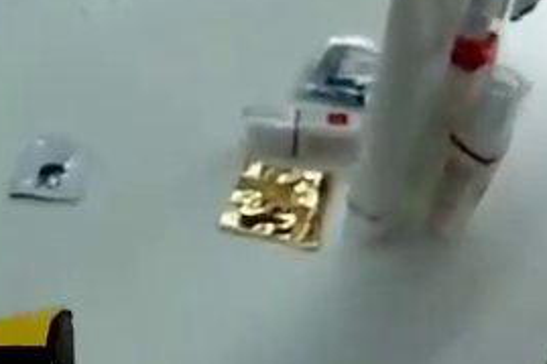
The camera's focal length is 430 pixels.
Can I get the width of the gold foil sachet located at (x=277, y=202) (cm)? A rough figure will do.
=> 6 centimetres.
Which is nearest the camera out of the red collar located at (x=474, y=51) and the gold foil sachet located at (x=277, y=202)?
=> The red collar.
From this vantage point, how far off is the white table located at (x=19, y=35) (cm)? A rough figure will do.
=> 42 centimetres.
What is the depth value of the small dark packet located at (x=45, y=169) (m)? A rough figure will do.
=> 0.28 metres.
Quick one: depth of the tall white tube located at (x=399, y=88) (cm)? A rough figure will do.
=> 18 centimetres.
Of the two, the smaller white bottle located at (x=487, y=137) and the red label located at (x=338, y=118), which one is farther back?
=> The red label.
